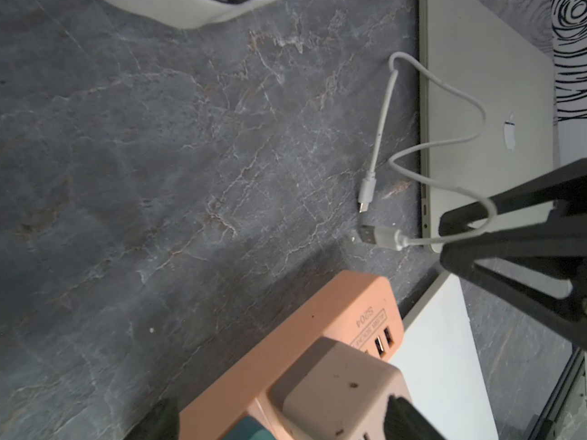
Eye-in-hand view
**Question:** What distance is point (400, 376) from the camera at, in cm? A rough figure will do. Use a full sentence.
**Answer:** Point (400, 376) has a depth from the camera of 12 cm.

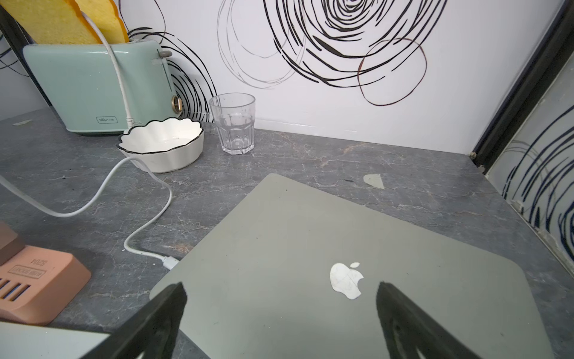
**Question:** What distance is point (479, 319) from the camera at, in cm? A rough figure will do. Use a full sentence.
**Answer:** Point (479, 319) has a depth from the camera of 17 cm.

